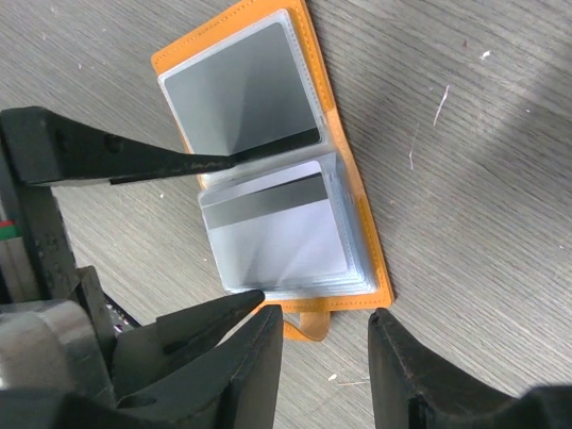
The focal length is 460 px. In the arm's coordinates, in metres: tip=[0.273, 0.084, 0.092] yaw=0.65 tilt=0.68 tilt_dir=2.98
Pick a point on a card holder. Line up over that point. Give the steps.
Card holder: at (245, 84)
Where the gripper would land: (411, 237)
Gap right in the picture ~ -0.083 m
Gap up in the picture ~ 0.067 m
Picture right, in the arm's axes = (cos(yaw), sin(yaw)) = (cos(0.65), sin(0.65)) = (0.796, 0.605)
Picture up, in the arm's axes = (-sin(yaw), cos(yaw)) = (-0.605, 0.796)
Move = gap right * picture right + gap up * picture up = -0.083 * (0.796, 0.605) + 0.067 * (-0.605, 0.796) = (-0.107, 0.003) m
Target = tip + move = (0.273, 0.084) + (-0.107, 0.003) = (0.166, 0.087) m
Length of the move = sqrt((-0.107)**2 + 0.003**2) = 0.107 m
Already lined up (within 0.02 m)? 0.107 >= 0.02, so no
